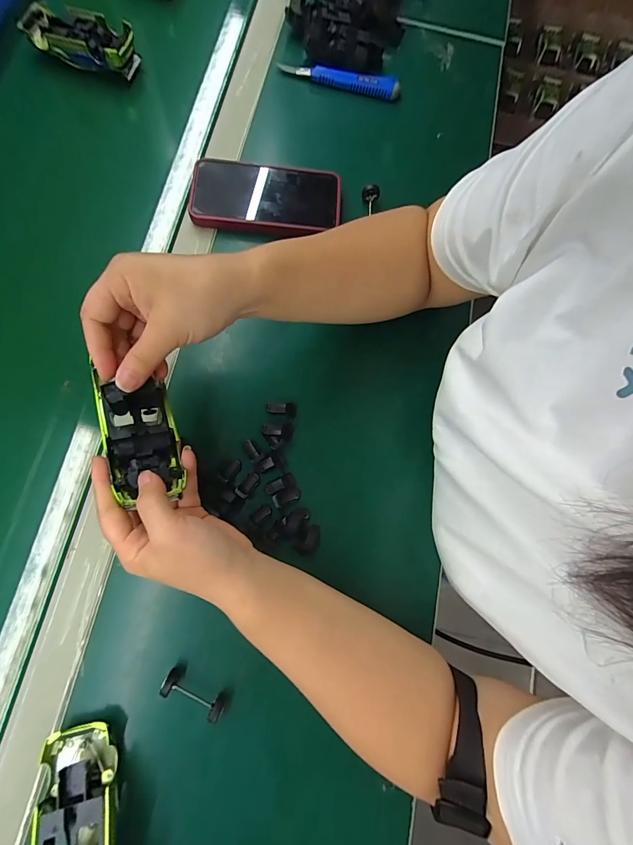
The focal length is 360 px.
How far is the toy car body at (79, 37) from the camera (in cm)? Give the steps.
Opposite edges: (17, 23), (140, 55)
True size parallel to the image plane: about 15.3 cm
Apparent size = sqrt((140 - 17)^2 + (55 - 23)^2) = 127 px
Distance = focal length * true size / apparent size = 360 * 15.3 / 127 = 43.4 cm
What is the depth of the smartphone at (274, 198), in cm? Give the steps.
Opposite edges: (189, 193), (341, 209)
True size parallel to the image plane: about 17.2 cm
Apparent size = sqrt((341 - 189)^2 + (209 - 193)^2) = 153 px
Distance = focal length * true size / apparent size = 360 * 17.2 / 153 = 40.5 cm
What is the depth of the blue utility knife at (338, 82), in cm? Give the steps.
Opposite edges: (279, 70), (400, 90)
True size parallel to the image plane: about 15.6 cm
Apparent size = sqrt((400 - 279)^2 + (90 - 70)^2) = 123 px
Distance = focal length * true size / apparent size = 360 * 15.6 / 123 = 45.7 cm
